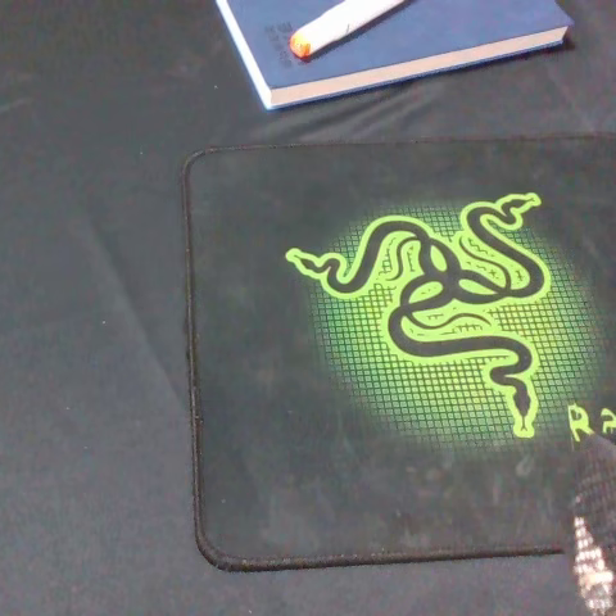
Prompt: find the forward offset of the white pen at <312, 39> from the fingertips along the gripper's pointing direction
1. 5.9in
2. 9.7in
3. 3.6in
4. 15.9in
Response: 4

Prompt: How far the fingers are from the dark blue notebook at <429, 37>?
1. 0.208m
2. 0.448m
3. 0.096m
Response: 2

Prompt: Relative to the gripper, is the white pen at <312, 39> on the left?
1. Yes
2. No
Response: 2

